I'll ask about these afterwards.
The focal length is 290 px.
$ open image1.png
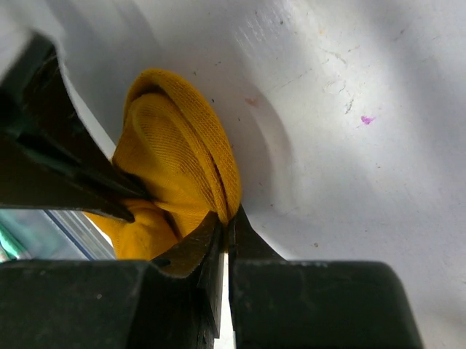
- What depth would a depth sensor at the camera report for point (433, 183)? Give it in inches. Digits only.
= 3.6
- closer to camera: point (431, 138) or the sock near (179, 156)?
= point (431, 138)
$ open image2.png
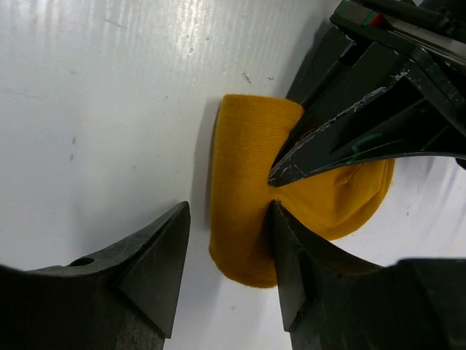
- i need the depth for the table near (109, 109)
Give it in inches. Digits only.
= 5.1
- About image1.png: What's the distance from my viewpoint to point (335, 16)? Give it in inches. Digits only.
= 3.1
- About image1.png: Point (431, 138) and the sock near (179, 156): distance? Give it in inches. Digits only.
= 3.7
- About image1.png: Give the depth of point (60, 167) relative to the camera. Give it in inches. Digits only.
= 4.6
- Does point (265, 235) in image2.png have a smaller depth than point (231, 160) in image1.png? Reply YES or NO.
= NO
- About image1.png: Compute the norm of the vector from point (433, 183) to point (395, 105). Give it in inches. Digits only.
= 1.1
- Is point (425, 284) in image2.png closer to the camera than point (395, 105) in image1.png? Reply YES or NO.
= YES
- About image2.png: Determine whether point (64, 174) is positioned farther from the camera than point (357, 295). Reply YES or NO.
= YES
